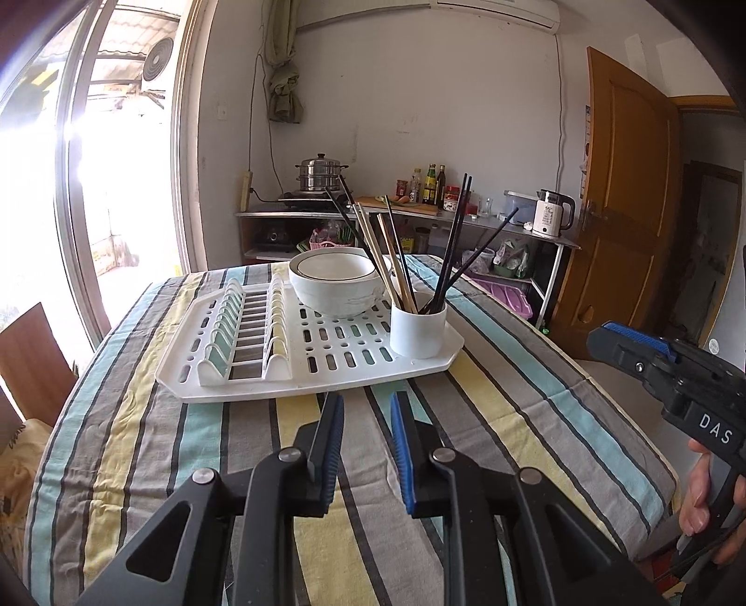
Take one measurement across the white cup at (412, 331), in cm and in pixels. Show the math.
Actual span ~ 6.5 cm
Opposite edges: (391, 330), (444, 333)
Span in the image = sqrt((444 - 391)**2 + (333 - 330)**2) = 53 px
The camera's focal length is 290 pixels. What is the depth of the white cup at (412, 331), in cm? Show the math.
Depth = focal length * actual span / span in the image = 290 * 6.5 / 53 = 35.6 cm
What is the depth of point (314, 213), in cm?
131.5
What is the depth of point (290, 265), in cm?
41.2
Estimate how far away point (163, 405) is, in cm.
25.4
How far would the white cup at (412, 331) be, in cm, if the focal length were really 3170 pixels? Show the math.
Depth = focal length * actual span / span in the image = 3170 * 6.5 / 53 = 388.8 cm
